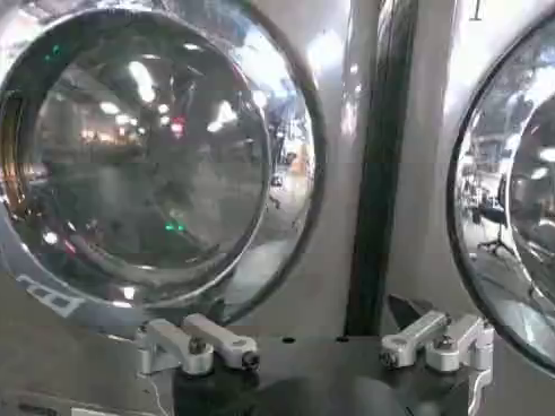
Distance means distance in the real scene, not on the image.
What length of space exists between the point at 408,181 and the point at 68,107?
54.8 cm

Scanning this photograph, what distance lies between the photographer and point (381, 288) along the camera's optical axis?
601 mm

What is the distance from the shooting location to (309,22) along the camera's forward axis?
1.754 ft

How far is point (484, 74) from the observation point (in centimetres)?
51.5

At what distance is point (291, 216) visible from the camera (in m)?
0.56

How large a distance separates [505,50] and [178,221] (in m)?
0.55

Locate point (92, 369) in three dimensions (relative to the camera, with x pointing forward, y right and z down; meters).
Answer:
(0.598, -0.300, 0.261)

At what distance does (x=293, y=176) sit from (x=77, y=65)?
1.230ft

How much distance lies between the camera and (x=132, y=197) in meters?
0.61

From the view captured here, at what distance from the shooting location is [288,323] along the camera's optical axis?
64.5 cm

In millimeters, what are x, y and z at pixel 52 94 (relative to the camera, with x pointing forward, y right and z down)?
(584, -351, -177)

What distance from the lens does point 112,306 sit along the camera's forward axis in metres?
0.55

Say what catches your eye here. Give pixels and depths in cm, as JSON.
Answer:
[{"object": "closed dryer door", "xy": [135, 158], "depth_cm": 60.4}]

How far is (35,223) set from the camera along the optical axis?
59.5 centimetres

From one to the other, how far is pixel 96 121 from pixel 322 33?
14.90 inches
